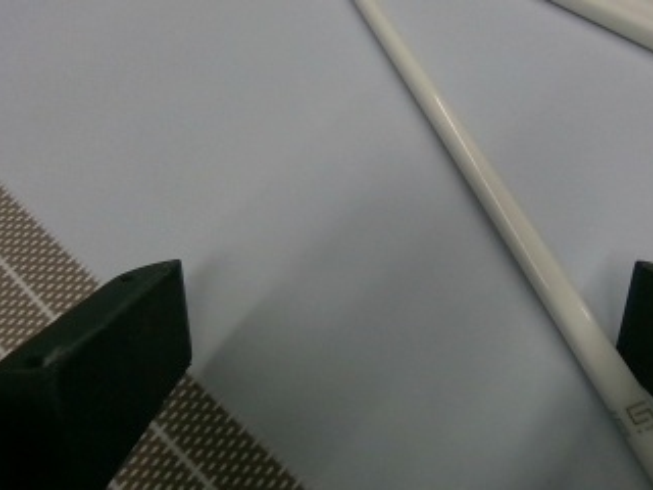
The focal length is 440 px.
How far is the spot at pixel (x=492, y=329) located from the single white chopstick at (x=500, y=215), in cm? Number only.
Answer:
2.9
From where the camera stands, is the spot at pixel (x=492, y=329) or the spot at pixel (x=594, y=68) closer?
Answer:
spot at pixel (x=492, y=329)
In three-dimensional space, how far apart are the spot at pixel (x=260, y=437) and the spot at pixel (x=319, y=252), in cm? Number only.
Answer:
4.4
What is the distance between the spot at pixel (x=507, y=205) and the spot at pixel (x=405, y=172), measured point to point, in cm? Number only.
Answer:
2.8
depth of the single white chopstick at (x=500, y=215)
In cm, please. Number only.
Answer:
10.9
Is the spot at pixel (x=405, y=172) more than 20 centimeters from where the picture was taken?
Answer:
no
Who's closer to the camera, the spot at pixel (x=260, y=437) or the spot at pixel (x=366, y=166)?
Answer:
spot at pixel (x=260, y=437)
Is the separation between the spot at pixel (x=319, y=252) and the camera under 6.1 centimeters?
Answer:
no
